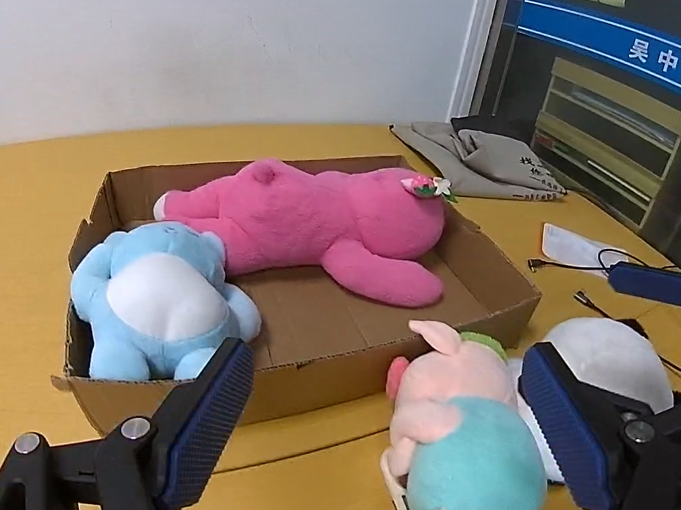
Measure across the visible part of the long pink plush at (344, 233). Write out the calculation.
Real span ≈ 30.8 cm
Edges: (176, 221), (438, 240)
Apparent span = √((438 − 176)² + (240 − 221)²) = 263 px
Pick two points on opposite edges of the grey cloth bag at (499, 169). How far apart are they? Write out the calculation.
Real span ≈ 32.7 cm
Edges: (413, 149), (559, 184)
Apparent span = √((559 − 413)² + (184 − 149)²) = 150 px
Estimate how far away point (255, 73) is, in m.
0.844
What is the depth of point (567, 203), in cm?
85.1
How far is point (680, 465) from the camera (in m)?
0.058
